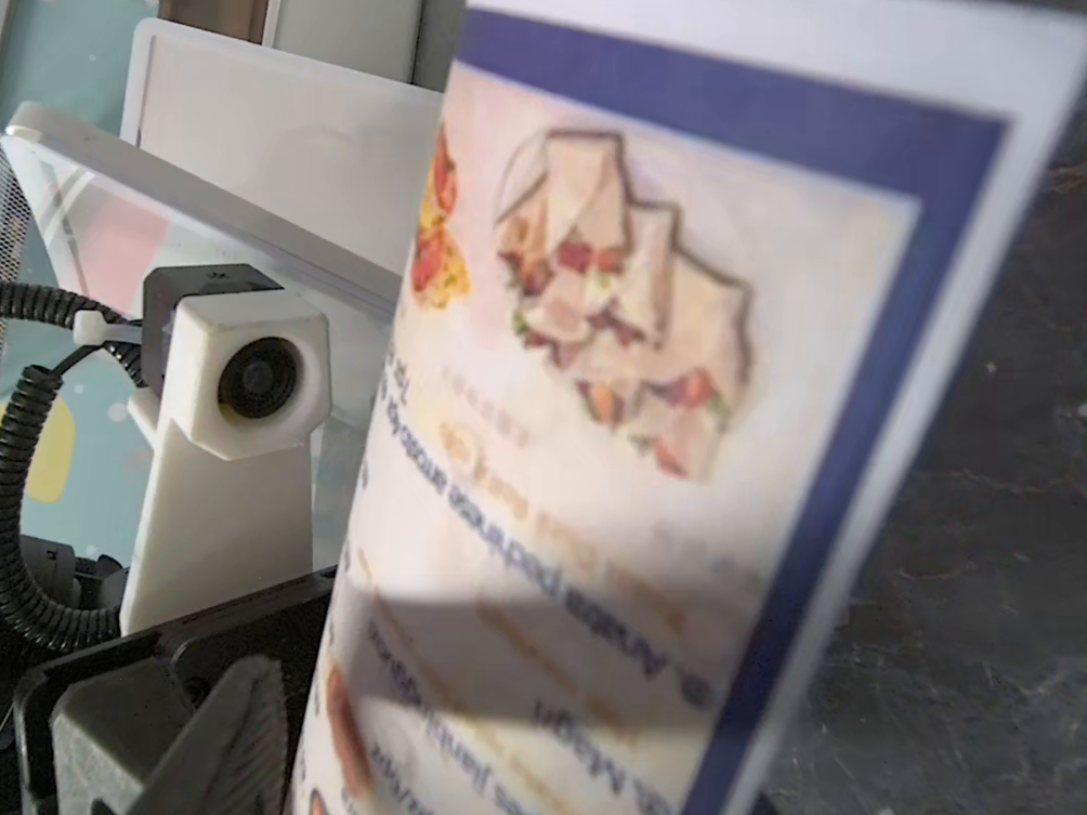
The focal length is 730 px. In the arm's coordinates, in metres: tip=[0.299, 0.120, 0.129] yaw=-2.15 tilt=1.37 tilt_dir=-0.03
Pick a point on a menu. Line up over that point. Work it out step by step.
Menu: at (737, 166)
Spot straight below the gripper: (1066, 735)
Offset right in the picture: about 0.067 m (measured in the arm's xy plane; from this camera angle, the point appears left of the landing spot)
Offset up in the picture: about 0.032 m
Picture right, in the arm's axes = (cos(yaw), sin(yaw)) = (cos(-2.15), sin(-2.15)) = (-0.547, -0.837)
Picture up, in the arm's axes = (-sin(yaw), cos(yaw)) = (0.837, -0.547)
Move = offset right * picture right + offset up * picture up = 0.067 * (-0.547, -0.837) + 0.032 * (0.837, -0.547) = (-0.010, -0.074) m
Target = tip + move = (0.299, 0.120) + (-0.010, -0.074) = (0.289, 0.046) m
Length of the move = sqrt((-0.010)^2 + (-0.074)^2) = 0.075 m
Lined up before the move (within 0.02 m)? 0.075 >= 0.02, so no
